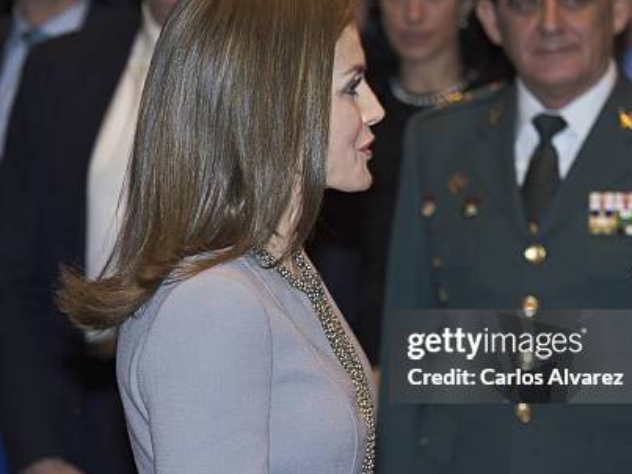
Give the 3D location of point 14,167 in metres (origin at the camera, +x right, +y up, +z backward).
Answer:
(-0.63, 0.15, -7.19)

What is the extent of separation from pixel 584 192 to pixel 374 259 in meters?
1.76

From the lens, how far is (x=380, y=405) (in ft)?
22.1

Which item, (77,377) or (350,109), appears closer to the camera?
(350,109)

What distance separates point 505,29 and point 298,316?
8.09 ft

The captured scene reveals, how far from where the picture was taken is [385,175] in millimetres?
8173

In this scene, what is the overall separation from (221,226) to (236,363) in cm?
28

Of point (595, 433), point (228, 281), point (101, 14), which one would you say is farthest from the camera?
point (101, 14)

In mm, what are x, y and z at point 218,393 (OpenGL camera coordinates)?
(-112, -179, -3917)

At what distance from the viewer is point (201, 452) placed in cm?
392

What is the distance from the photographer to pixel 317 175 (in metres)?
4.25

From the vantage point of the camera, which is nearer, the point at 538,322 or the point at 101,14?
the point at 538,322

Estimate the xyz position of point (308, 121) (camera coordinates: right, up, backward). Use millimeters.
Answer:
(-10, 141, -4188)

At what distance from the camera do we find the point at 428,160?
6.85m

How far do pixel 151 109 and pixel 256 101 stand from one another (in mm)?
179

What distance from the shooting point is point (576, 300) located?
6353mm

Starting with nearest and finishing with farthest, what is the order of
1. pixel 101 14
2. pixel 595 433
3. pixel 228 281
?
pixel 228 281
pixel 595 433
pixel 101 14

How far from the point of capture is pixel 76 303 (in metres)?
4.34

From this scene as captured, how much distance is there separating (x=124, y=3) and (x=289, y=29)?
20.4ft

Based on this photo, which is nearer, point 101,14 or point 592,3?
point 592,3

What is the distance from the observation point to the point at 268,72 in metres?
4.12

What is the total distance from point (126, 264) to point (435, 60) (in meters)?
4.35

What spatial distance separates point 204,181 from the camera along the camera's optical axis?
13.6ft
